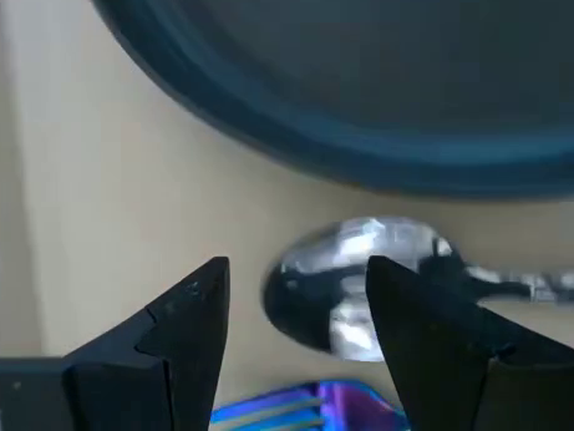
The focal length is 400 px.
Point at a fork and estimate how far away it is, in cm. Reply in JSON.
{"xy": [316, 405], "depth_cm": 13.3}
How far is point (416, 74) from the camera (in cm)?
12.3
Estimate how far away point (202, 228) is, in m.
0.146
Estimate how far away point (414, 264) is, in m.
0.124
